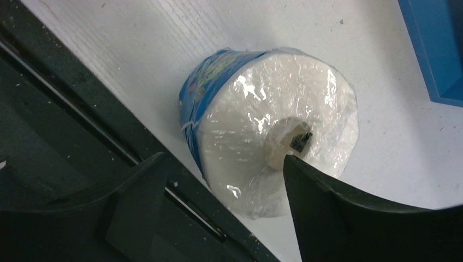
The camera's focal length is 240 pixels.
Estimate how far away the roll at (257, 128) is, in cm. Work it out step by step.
Real span ≈ 10.0 cm
Endpoints: (200, 170), (336, 70)
Span in pixels = √((336 - 200)² + (170 - 70)²) = 169 px
Depth = focal length · real span / span in pixels = 240 · 10.0 / 169 = 14.2 cm
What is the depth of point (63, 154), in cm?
20.2
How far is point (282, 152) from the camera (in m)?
0.145
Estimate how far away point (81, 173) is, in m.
0.211
